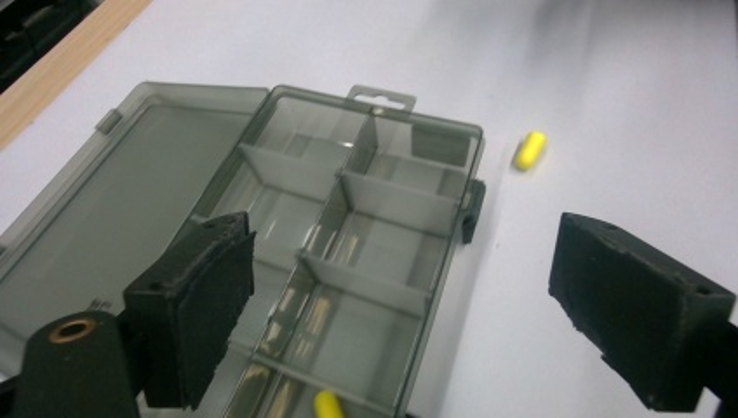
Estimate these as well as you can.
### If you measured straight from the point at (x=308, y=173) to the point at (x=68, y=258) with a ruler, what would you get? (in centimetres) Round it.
17

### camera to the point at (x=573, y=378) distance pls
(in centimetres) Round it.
18

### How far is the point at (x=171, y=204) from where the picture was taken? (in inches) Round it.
10

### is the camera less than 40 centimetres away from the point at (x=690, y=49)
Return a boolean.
true

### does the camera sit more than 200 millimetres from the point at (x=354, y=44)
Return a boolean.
true

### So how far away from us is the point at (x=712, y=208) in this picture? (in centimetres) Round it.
21

